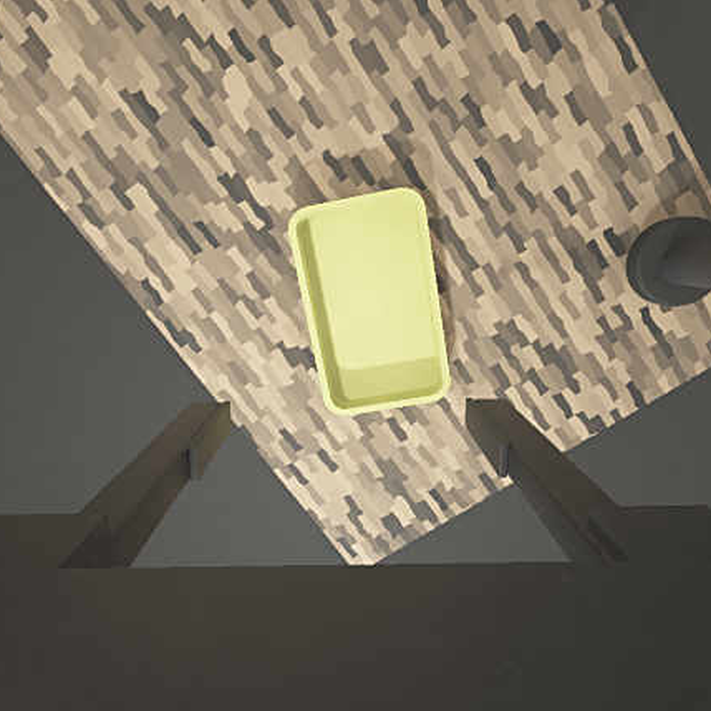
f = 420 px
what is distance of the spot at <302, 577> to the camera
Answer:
That's 5.3 centimetres.
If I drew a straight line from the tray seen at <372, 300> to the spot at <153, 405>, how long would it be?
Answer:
The distance is about 100.4 centimetres.
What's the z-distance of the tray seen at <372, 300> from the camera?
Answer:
About 45.8 centimetres.
